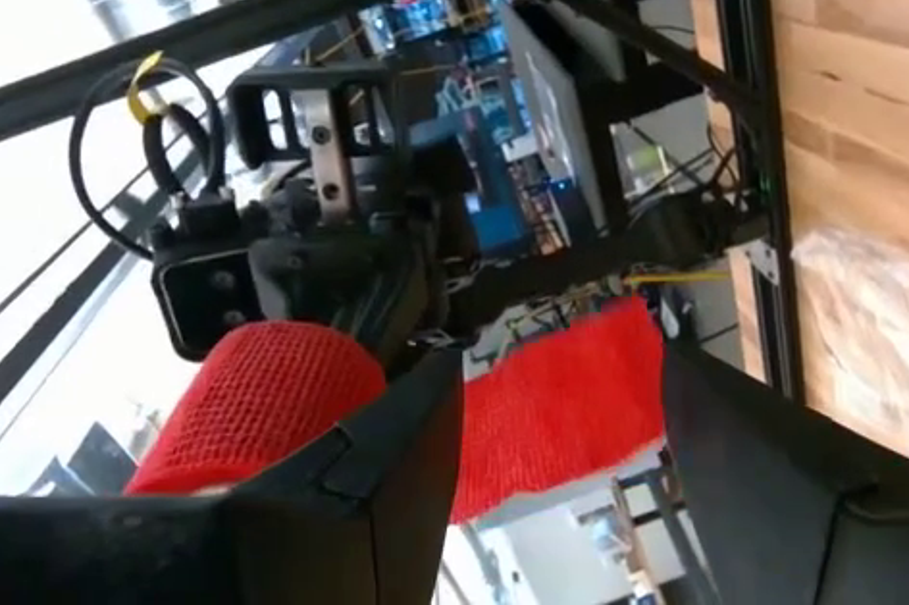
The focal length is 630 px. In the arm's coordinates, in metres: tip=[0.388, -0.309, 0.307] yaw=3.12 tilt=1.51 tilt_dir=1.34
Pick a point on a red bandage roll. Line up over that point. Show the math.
Red bandage roll: pixel (249, 407)
Spot straight below the gripper: right of the picture
Gap right in the picture ≈ -0.006 m
Gap up in the picture ≈ -0.022 m
Picture right, in the arm's axes = (cos(yaw), sin(yaw)) = (cos(3.12), sin(3.12)) = (-1.000, 0.022)
Picture up, in the arm's axes = (-sin(yaw), cos(yaw)) = (-0.022, -1.000)
Move = gap right × picture right + gap up × picture up = -0.006 × (-1.000, 0.022) + (-0.022) × (-0.022, -1.000) = (0.006, 0.022) m
New position = tip + move = (0.388, -0.309) + (0.006, 0.022) = (0.394, -0.287) m
Length of the move = √(0.006² + 0.022²) = 0.023 m
Lined up to begin with (within 0.02 m)? 0.023 ≥ 0.02, so no
